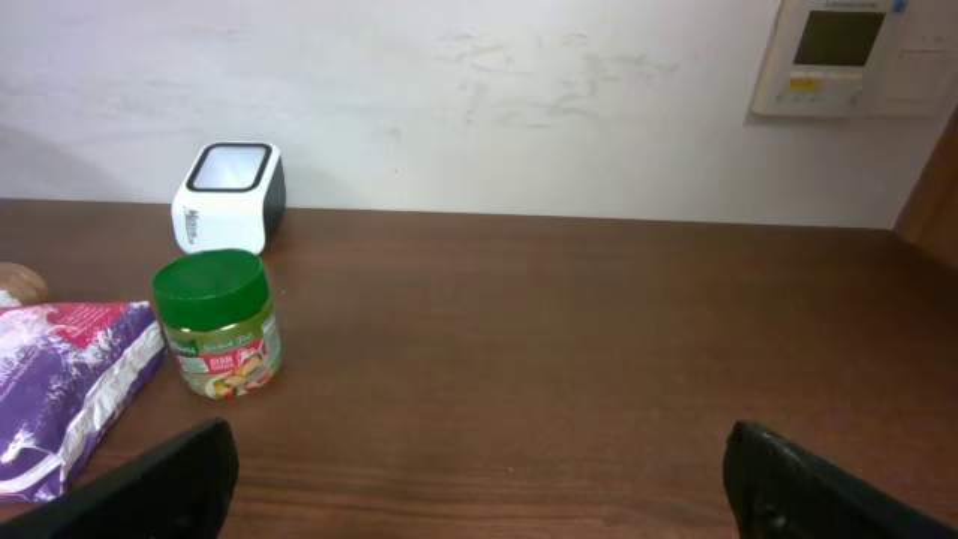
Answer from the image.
Query: What's the distance between the gripper's fingertips and the purple-and-red foil pouch, in inches?
Result: approx. 11.5 in
